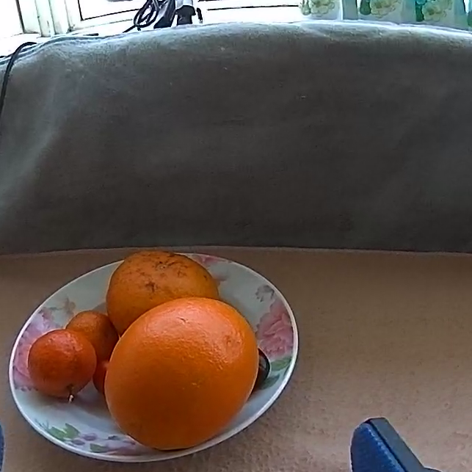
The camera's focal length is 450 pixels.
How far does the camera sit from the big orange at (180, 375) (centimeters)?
18.7 cm.
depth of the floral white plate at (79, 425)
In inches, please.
9.6 in.
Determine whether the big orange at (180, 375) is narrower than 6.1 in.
Yes.
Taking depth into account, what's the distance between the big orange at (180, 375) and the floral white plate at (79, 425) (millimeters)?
89 mm.
